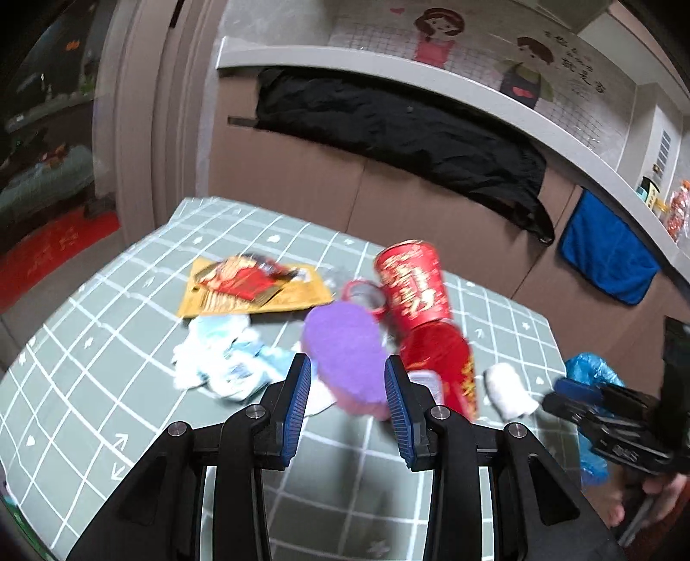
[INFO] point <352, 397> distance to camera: 17 cm
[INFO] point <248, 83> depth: 50 cm
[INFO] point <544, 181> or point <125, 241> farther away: Point <125, 241>
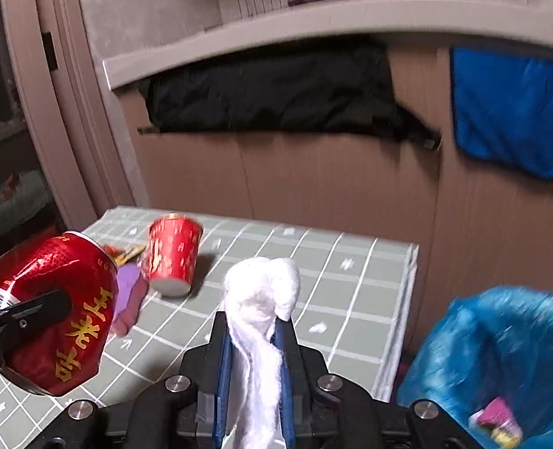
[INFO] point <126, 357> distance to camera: 29 cm
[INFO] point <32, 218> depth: 107 cm
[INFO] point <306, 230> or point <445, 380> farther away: Point <306, 230>
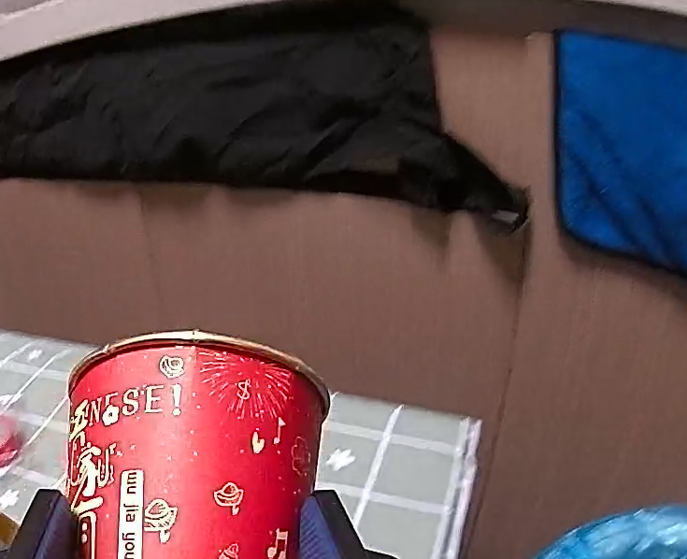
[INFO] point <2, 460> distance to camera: 32 cm
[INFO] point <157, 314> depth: 71 cm
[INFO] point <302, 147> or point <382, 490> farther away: Point <302, 147>
